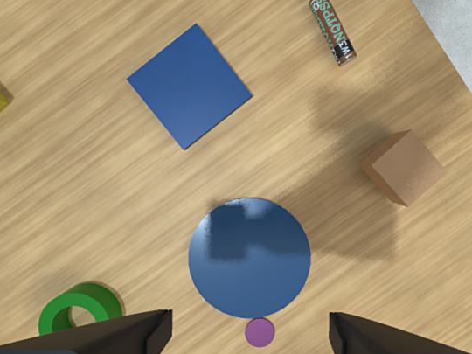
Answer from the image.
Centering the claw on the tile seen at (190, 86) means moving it 0.051 meters to the left and 0.136 meters up.
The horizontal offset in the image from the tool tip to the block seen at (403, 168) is 0.098 meters to the right.
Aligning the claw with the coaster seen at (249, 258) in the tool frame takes 0.008 meters to the left and 0.009 meters up.
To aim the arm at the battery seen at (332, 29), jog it 0.052 meters to the right and 0.175 meters up.
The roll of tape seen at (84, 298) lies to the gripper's left.
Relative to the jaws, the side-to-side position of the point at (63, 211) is 0.150 meters to the left.
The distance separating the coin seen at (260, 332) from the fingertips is 0.114 meters.
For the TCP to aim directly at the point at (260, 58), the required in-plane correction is 0.001 meters to the right and 0.160 meters up.
